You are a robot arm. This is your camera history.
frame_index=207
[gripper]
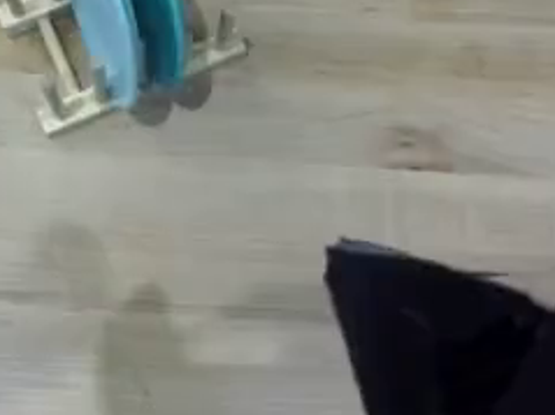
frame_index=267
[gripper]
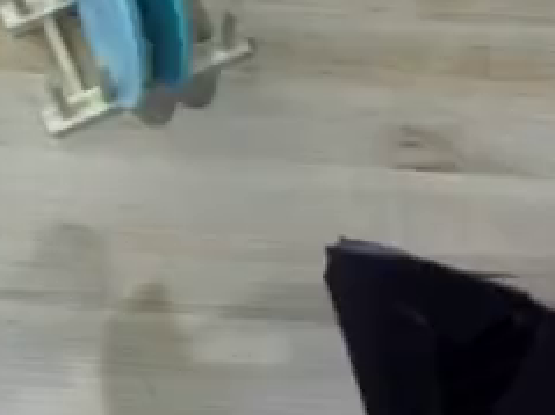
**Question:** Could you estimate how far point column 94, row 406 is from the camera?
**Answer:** 464 millimeters

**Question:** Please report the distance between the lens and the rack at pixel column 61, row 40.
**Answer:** 484 millimeters

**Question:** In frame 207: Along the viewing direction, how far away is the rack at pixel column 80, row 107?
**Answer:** 474 millimeters

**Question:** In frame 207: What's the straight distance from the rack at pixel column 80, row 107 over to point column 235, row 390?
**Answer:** 182 millimeters

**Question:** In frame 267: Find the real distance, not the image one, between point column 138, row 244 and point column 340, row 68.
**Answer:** 158 millimeters

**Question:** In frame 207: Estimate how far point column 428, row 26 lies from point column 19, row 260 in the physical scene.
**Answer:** 277 millimeters

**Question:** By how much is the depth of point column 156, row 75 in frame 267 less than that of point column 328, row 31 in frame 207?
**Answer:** 78 millimeters

